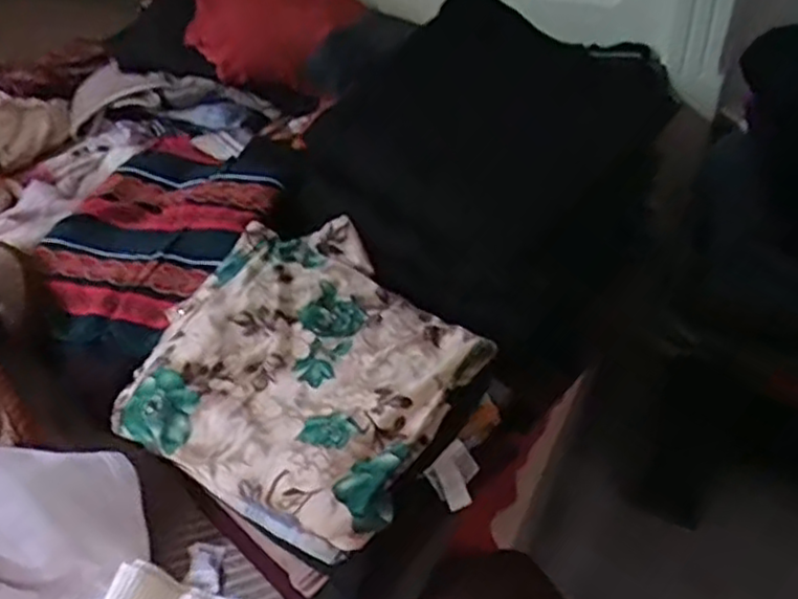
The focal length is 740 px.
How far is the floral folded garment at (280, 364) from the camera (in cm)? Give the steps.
Edges: (348, 218), (186, 473)
Real span ≈ 23.6 cm
Span in pixels = √((348 - 186)² + (473 - 218)²) = 302 px
Depth = focal length · real span / span in pixels = 740 · 23.6 / 302 = 57.8 cm
